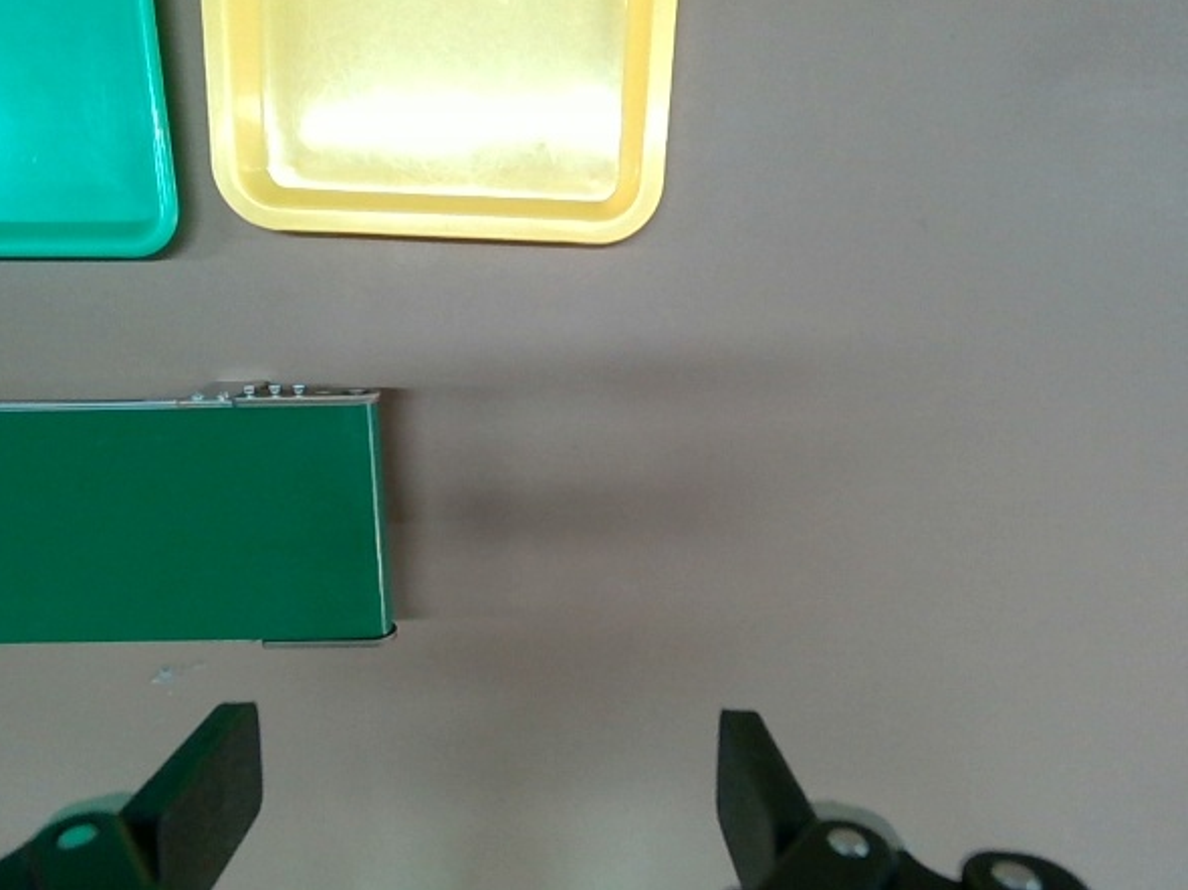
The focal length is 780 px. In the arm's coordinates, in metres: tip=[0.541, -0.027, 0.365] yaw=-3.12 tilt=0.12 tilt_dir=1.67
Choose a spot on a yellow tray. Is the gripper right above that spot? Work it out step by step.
Yellow tray: at (396, 95)
Going straight down, the gripper lands at: (520, 406)
Offset right in the image ≈ -0.071 m
Offset up in the image ≈ 0.193 m
Image right, in the arm's axes = (cos(yaw), sin(yaw)) = (cos(-3.12), sin(-3.12)) = (-1.000, -0.022)
Image up, in the arm's axes = (-sin(yaw), cos(yaw)) = (0.022, -1.000)
Move = offset right × image right + offset up × image up = -0.071 × (-1.000, -0.022) + 0.193 × (0.022, -1.000) = (0.075, -0.191) m
New position = tip + move = (0.541, -0.027) + (0.075, -0.191) = (0.616, -0.218) m
Distance to move = √(0.075² + (-0.191)²) = 0.205 m
Lined up (within 0.02 m)? 0.205 ≥ 0.02, so no
